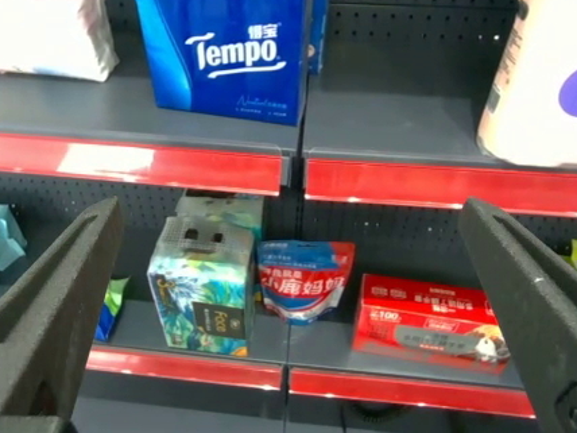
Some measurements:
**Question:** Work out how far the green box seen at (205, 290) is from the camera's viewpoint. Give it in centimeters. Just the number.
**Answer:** 58.5

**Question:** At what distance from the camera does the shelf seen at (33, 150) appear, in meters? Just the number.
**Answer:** 0.440

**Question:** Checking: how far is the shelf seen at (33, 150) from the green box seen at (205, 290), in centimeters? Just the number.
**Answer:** 26.8

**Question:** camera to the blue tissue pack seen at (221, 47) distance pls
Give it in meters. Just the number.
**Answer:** 0.423

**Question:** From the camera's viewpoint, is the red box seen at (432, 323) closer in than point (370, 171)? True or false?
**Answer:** false

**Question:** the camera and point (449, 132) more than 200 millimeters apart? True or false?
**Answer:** true

